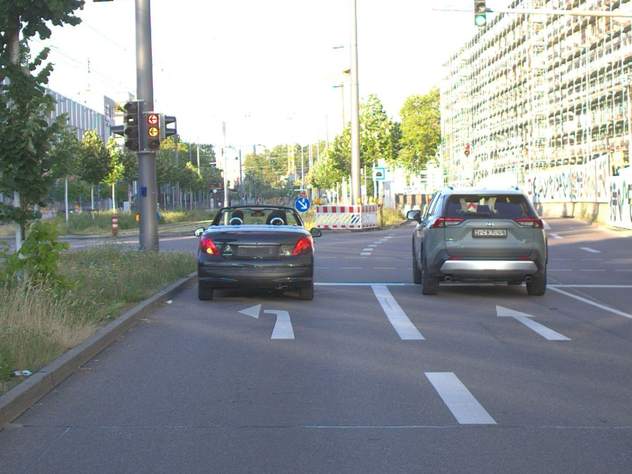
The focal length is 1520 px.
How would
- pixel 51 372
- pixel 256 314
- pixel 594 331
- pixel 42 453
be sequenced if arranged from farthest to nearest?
pixel 256 314, pixel 594 331, pixel 51 372, pixel 42 453

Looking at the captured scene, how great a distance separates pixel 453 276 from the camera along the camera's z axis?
71.4ft

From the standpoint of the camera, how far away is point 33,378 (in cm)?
1151

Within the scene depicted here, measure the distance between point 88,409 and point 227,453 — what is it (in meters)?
1.95

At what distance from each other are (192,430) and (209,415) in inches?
30.1

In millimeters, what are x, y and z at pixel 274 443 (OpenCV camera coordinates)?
(-256, 1271, 9413)

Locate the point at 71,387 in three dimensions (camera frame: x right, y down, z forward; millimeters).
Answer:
(-1955, 1198, 12086)

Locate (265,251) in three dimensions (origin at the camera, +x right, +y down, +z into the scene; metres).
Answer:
(-0.71, 0.20, 21.28)

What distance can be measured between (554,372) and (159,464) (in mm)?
5553

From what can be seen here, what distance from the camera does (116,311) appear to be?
17.5 meters

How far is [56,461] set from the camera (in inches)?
346

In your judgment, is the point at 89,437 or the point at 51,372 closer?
the point at 89,437

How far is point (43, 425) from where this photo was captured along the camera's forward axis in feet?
33.4

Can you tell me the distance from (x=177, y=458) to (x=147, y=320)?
8672 mm

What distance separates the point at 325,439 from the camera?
31.5ft

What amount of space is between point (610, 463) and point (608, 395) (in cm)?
309

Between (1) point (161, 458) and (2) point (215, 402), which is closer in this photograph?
(1) point (161, 458)

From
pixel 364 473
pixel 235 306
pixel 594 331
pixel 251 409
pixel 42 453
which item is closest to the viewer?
pixel 364 473

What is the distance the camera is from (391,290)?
957 inches

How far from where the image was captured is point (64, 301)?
53.3 ft

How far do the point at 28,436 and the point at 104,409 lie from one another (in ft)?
4.36

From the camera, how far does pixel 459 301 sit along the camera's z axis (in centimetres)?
2211

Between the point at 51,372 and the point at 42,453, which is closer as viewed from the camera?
the point at 42,453
